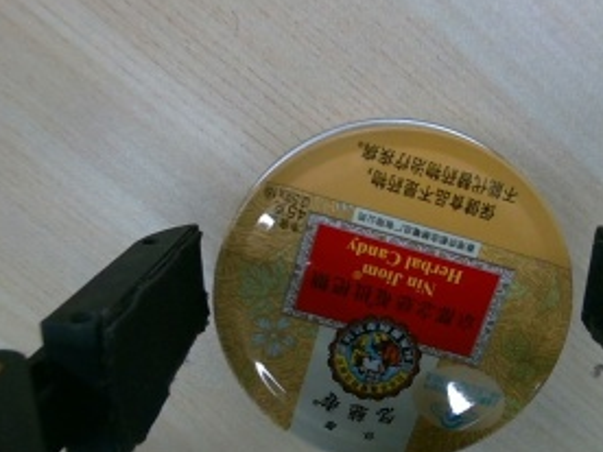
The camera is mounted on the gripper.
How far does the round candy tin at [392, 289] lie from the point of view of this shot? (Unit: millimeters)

About 91 millimetres

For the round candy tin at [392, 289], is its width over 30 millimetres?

Yes

